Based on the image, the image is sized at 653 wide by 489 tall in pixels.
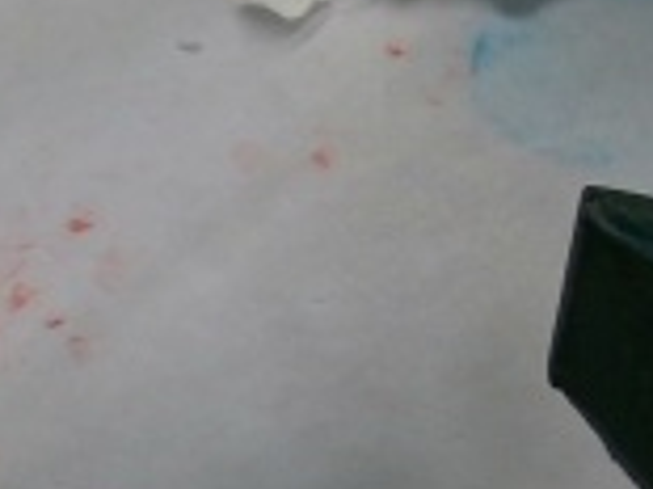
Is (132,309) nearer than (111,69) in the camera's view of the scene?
Yes

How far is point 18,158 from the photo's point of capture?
0.17 m

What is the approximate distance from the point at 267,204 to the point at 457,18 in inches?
2.16

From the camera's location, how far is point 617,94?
169 mm

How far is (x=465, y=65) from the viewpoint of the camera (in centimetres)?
17.7

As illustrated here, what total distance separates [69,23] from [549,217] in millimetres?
110

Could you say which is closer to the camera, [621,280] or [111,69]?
[621,280]

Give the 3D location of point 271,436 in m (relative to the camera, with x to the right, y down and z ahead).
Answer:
(-0.008, 0.029, 0.136)

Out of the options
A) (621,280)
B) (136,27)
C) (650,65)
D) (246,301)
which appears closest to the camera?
(621,280)

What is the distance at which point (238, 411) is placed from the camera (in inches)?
5.46

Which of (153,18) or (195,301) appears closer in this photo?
(195,301)

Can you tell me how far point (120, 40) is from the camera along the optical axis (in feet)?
0.63

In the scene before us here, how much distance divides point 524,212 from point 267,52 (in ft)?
0.20

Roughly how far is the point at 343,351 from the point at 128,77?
7.9cm

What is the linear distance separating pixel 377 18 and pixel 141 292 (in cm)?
7.5

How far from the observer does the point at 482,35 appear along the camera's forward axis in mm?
181

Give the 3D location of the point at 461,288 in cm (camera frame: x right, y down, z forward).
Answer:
(2.0, 0.7, 14.9)

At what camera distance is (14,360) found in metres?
0.15

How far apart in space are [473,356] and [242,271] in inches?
1.57

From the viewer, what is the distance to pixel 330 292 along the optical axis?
15.0 centimetres

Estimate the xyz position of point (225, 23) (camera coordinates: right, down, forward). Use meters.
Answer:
(-0.022, -0.046, 0.192)

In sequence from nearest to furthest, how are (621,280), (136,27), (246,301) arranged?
1. (621,280)
2. (246,301)
3. (136,27)

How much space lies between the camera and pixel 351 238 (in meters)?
0.16
